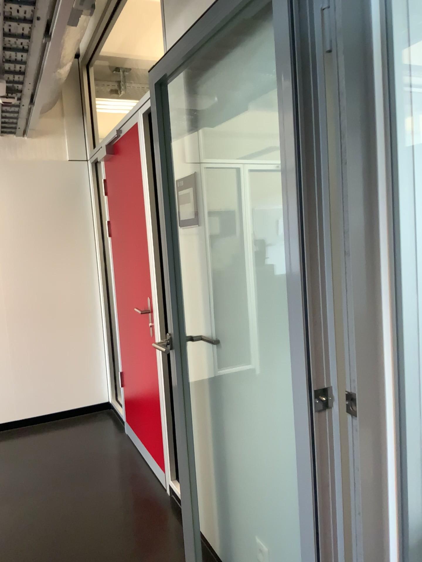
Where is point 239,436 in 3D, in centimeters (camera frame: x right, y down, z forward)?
(10, 58, 173)

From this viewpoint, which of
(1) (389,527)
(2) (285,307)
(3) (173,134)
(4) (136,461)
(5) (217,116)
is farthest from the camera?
(4) (136,461)

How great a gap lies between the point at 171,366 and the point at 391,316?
1030mm

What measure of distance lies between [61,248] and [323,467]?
3.23 metres

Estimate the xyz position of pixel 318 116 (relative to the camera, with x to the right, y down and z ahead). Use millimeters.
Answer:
(238, -364, 1052)

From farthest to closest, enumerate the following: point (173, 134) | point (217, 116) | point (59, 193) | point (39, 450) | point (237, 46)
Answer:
1. point (59, 193)
2. point (39, 450)
3. point (173, 134)
4. point (217, 116)
5. point (237, 46)

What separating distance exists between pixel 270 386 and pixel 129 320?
1894 mm

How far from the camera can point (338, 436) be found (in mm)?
1153

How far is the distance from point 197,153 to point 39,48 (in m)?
0.92

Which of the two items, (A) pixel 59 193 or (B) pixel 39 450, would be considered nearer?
(B) pixel 39 450

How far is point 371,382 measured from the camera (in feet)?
3.35

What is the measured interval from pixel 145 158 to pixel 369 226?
109 centimetres

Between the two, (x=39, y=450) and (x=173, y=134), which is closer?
(x=173, y=134)

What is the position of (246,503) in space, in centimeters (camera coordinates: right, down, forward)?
(13, 82, 172)

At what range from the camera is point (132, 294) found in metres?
3.15

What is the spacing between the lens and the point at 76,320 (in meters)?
3.98

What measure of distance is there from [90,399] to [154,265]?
2604mm

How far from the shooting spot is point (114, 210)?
10.5 feet

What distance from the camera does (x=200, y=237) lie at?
189cm

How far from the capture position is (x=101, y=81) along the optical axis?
4.03m

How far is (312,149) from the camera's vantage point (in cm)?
105

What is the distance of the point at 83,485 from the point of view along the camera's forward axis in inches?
111

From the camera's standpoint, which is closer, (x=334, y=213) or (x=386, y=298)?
(x=386, y=298)
